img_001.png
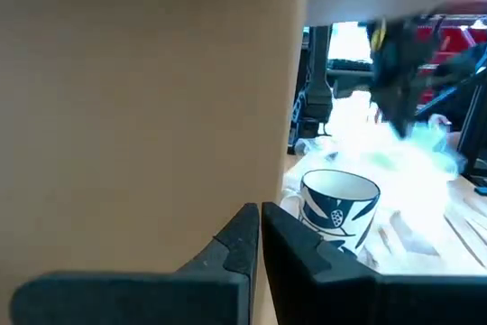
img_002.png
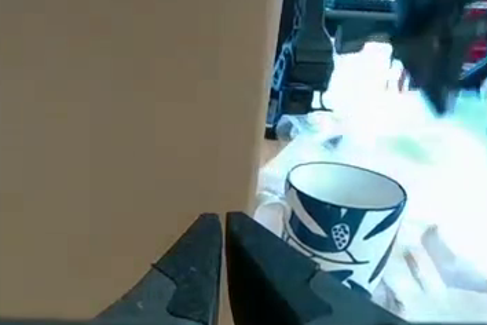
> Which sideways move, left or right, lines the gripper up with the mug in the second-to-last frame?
right
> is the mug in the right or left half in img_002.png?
right
